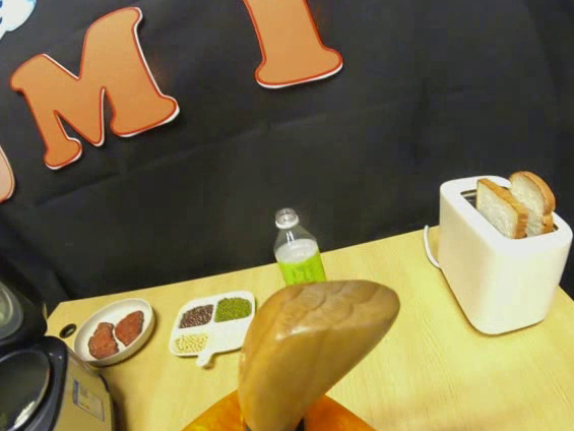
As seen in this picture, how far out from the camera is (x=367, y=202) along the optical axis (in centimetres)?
63.0

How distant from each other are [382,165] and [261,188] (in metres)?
0.236

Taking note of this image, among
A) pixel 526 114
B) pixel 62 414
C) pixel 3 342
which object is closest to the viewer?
pixel 62 414

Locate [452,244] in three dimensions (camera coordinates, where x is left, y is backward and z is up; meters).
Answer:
(-0.234, -0.417, -0.042)

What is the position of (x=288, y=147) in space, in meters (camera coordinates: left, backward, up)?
(-0.003, -0.582, 0.139)

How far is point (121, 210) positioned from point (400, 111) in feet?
2.002

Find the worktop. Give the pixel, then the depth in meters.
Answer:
(512, 394), 0.246 meters

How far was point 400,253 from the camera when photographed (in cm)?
57.5

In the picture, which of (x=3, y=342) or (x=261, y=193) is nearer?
(x=3, y=342)

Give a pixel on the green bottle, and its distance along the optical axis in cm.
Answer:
(297, 252), 40.6 cm

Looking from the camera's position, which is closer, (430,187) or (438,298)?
(438,298)

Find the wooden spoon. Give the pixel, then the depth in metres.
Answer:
(309, 344), 0.074 metres

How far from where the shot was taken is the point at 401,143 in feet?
1.868

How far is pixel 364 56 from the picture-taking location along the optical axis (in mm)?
493

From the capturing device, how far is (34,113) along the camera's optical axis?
517 millimetres

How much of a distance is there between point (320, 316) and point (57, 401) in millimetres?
356

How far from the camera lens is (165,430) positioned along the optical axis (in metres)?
0.324

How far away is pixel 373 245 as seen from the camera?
62.7 centimetres

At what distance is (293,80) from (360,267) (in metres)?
0.391

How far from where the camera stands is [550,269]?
0.889 feet

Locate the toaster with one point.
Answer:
(500, 262)
